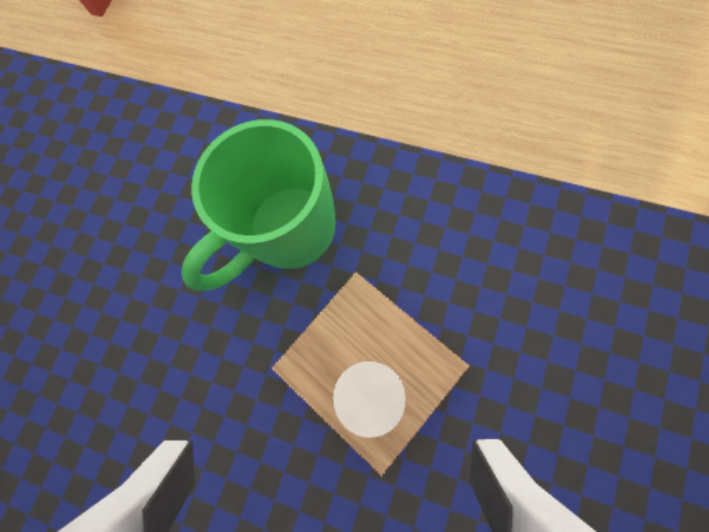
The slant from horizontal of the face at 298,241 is 88 degrees.
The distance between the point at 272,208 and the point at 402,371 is 14 cm.
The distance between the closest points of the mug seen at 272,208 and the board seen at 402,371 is 3 cm.
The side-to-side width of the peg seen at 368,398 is 4 cm.
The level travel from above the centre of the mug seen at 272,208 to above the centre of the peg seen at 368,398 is 13 cm.
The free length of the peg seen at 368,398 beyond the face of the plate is 4 cm.
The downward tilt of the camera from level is 74 degrees.
